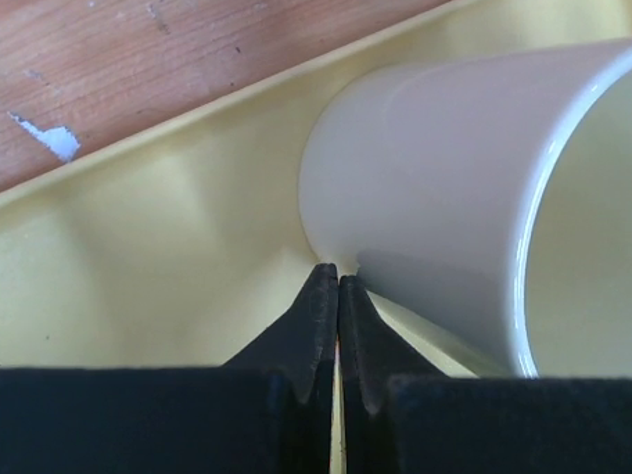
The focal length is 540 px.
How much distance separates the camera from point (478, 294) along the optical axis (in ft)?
0.307

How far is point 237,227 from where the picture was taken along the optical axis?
164 millimetres

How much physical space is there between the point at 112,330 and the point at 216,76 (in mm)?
78

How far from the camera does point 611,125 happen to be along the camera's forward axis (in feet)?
0.451

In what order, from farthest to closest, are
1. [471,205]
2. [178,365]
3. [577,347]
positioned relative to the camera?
1. [178,365]
2. [577,347]
3. [471,205]

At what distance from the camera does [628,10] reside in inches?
7.92

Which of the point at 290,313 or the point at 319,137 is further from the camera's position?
the point at 319,137

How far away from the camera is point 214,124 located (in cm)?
15.4

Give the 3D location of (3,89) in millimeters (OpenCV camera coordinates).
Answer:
(-78, -37, 136)

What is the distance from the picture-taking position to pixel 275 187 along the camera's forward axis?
0.166m

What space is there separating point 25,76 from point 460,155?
11.0cm

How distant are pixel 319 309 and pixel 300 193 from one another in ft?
0.215

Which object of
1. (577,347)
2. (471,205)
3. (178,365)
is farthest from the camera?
(178,365)

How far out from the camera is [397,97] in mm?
131

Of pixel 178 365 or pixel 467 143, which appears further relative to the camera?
pixel 178 365

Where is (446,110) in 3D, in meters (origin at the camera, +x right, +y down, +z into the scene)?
(0.027, -0.026, 0.109)

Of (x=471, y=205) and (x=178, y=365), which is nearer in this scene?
(x=471, y=205)

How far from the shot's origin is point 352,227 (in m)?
0.135

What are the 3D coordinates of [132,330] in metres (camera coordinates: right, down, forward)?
(-0.053, 0.027, 0.159)

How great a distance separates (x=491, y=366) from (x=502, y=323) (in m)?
0.014

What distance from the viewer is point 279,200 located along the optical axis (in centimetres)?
16.7

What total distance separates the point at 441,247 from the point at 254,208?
0.252ft

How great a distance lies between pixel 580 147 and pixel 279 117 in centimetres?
8.8
